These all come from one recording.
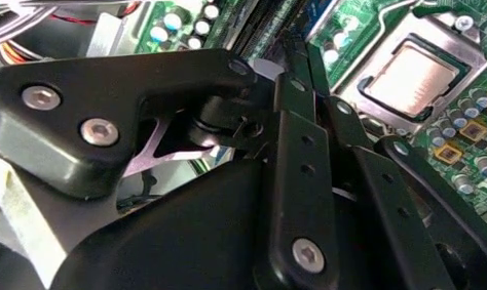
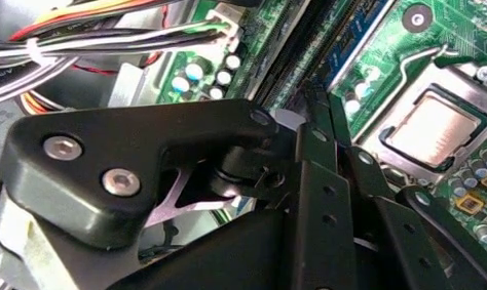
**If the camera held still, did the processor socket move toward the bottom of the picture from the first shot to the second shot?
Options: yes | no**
yes

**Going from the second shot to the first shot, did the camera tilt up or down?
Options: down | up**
down

